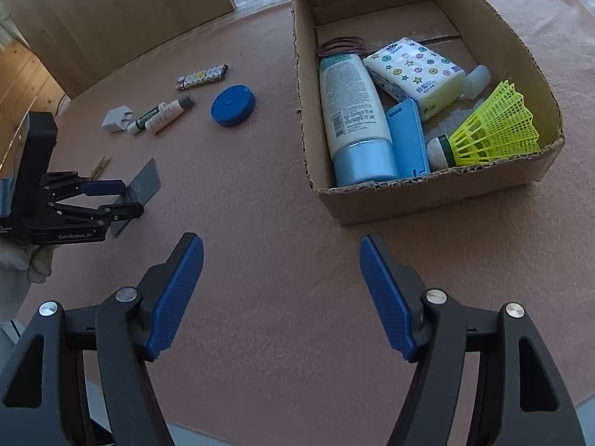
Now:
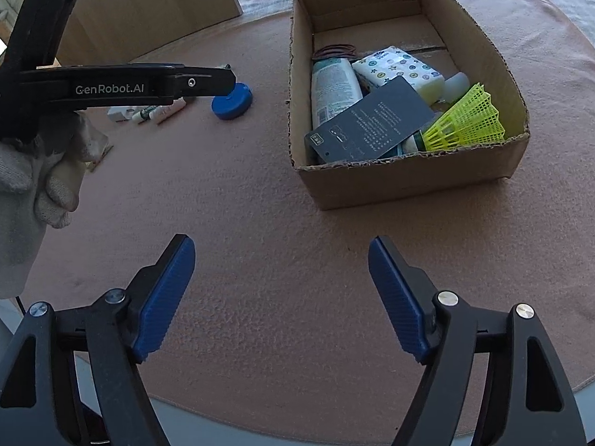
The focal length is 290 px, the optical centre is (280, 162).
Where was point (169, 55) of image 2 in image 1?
[162, 58]
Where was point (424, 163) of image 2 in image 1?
[458, 178]
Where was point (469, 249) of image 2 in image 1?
[499, 261]
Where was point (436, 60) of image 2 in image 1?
[453, 51]
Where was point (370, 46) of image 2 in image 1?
[379, 38]
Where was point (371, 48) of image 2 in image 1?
[381, 41]
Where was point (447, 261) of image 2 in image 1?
[478, 275]
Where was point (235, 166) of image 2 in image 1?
[243, 180]
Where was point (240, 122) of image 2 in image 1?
[245, 129]
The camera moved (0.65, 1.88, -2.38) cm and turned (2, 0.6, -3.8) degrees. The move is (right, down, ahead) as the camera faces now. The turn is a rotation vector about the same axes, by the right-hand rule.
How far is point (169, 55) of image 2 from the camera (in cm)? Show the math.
Same point in image 1: (162, 58)
Lens distortion: too large to triangulate
Depth: about 50.6 cm
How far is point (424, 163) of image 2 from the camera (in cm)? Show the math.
Same point in image 1: (458, 178)
Lens distortion: too large to triangulate
Depth: about 15.5 cm
